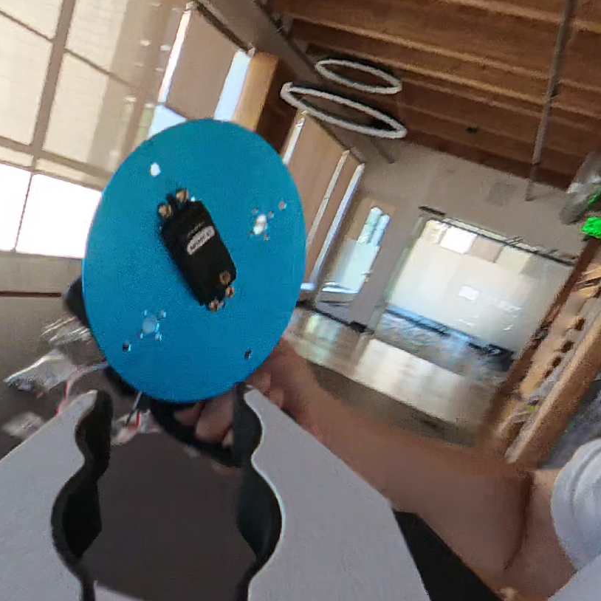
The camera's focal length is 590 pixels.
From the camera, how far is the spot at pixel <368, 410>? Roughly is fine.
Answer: It's 166 cm away.
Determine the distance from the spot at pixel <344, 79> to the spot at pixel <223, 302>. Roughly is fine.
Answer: roughly 494 cm
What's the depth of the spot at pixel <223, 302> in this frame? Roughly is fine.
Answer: The camera is 27 cm from the spot at pixel <223, 302>.
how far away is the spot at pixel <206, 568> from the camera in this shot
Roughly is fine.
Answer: 33 cm or so.
